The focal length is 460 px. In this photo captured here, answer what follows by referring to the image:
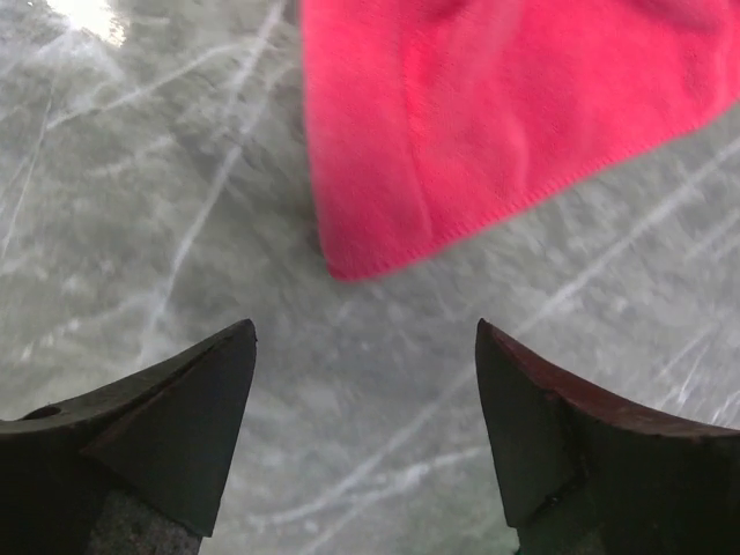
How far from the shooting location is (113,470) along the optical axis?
0.07 metres

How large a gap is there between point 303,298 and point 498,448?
0.09m

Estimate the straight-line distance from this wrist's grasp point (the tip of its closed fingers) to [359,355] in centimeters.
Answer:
4.5

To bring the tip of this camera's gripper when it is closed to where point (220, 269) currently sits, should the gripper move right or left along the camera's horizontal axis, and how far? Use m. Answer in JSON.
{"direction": "left", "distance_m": 0.049}

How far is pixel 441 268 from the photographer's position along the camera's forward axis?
0.19 metres

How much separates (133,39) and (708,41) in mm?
222

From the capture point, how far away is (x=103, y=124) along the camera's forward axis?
127mm

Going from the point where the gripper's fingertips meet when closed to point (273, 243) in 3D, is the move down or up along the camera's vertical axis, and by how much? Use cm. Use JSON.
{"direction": "up", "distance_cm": 3.0}

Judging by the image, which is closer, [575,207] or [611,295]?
[575,207]

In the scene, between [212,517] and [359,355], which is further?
[359,355]

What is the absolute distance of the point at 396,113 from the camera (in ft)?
0.48

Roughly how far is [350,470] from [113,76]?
18.2 cm

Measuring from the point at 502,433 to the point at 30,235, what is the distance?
143mm

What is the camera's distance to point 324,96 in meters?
0.14

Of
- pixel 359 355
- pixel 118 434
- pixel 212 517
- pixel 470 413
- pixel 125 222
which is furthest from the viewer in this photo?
pixel 470 413

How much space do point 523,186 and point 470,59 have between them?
0.06m

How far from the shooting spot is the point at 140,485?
0.259ft

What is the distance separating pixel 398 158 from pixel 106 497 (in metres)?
0.12

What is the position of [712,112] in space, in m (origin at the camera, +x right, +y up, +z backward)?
(0.155, 0.076, -0.209)

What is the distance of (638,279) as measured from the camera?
0.24 metres

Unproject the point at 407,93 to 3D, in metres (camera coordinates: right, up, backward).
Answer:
(0.009, 0.060, -0.149)

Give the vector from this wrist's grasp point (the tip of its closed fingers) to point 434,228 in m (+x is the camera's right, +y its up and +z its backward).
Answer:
(0.026, 0.036, -0.020)

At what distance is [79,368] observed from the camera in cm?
14.9

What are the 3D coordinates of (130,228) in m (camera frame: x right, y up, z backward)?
(-0.077, 0.015, -0.140)

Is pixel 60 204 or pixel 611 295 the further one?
pixel 611 295

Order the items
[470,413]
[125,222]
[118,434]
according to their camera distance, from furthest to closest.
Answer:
[470,413] > [125,222] > [118,434]

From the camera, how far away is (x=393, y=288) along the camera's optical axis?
0.18 meters
